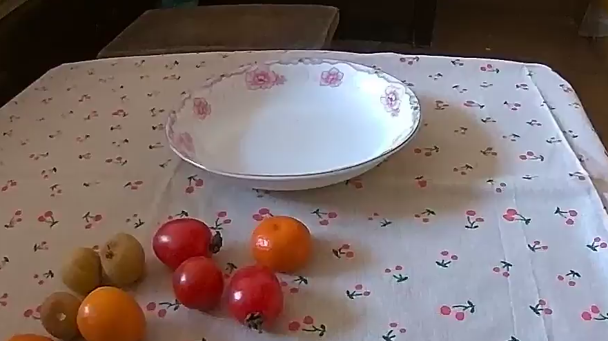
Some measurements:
Ranking the white plate and the cherry-print cloth seen at (497, 243) by distance from the camera, which comes out farther?
A) the cherry-print cloth
B) the white plate
-> B
Find the true width of the tomato seen at (255, 302).
A) 1.1 inches
B) 2.1 inches
-> A
Find the real distance, not the image one, between the cherry-print cloth seen at (497, 243) and the tomato seen at (255, 302).
A) 6.0 inches
B) 15.7 inches
C) 9.7 inches
D) 25.5 inches
-> A
